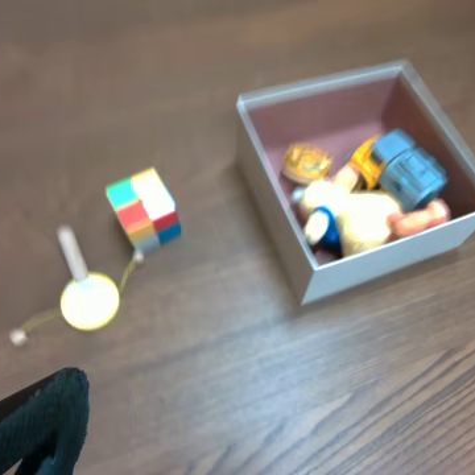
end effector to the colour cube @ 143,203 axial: 29.7 centimetres.
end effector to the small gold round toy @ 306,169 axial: 36.1 centimetres.
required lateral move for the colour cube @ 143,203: Left.
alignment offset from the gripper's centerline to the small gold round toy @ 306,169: Right 0.9 centimetres / down 5.9 centimetres.
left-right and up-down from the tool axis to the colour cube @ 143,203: Left 14.3 centimetres / down 7.2 centimetres.
